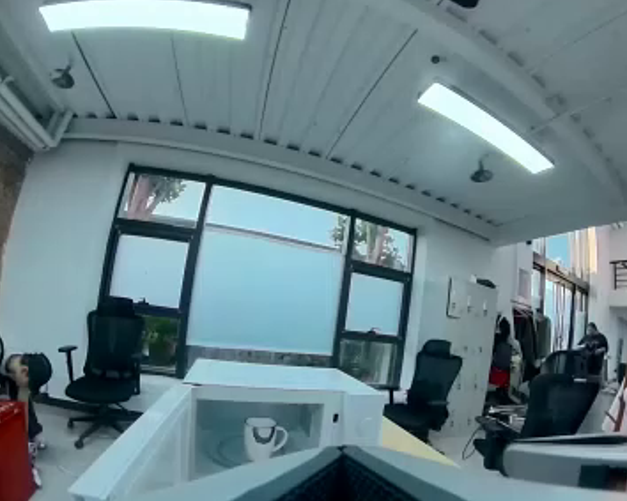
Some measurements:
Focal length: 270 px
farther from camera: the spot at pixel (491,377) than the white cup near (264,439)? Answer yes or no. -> Yes.
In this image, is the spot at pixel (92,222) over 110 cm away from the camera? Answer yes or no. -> Yes.
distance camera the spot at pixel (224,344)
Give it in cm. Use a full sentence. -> Along the camera's viewing axis, the spot at pixel (224,344) is 254.4 cm out.
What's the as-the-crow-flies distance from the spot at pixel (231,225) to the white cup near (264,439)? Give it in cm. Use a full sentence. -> The direct distance between the spot at pixel (231,225) and the white cup near (264,439) works out to 259.2 cm.
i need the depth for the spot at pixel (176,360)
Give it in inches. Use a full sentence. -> The range from the camera to the spot at pixel (176,360) is 94.5 in.
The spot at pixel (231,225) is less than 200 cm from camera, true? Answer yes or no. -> No.
